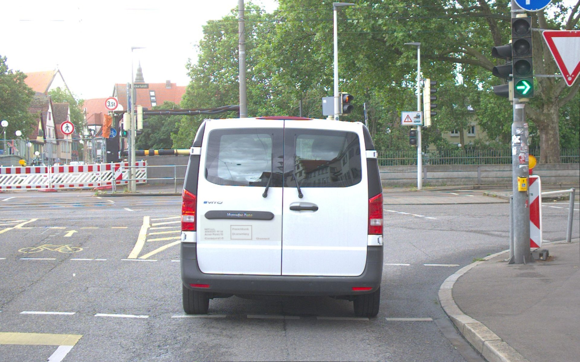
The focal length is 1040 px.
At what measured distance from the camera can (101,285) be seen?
465 inches

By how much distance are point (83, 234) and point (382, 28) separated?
2849cm

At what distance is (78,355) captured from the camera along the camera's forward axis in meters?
7.88

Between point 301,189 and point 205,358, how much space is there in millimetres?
1746

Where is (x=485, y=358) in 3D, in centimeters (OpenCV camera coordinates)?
(155, 141, 808)

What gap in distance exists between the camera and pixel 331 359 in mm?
7852

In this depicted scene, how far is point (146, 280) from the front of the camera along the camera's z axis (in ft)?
40.4

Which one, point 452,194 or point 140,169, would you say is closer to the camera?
point 452,194

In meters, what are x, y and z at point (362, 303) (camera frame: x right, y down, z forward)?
(0.68, 1.15, 9.54)

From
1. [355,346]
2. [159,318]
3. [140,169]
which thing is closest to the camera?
[355,346]

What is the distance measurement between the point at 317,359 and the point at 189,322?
1.93 m

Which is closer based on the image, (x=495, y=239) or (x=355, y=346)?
(x=355, y=346)

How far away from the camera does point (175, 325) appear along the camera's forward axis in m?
9.06

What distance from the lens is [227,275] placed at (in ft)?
28.8

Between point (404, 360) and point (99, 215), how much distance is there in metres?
17.0

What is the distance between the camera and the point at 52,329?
8.84 m

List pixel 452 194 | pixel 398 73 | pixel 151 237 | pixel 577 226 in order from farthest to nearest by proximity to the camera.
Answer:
1. pixel 398 73
2. pixel 452 194
3. pixel 577 226
4. pixel 151 237

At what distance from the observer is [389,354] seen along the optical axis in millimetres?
8162

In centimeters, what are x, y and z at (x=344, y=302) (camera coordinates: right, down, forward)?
(50, 109, 902)

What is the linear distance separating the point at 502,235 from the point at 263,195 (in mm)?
11526

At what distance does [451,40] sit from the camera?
4700 cm

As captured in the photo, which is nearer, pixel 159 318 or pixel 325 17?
pixel 159 318

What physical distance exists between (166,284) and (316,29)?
1420 inches
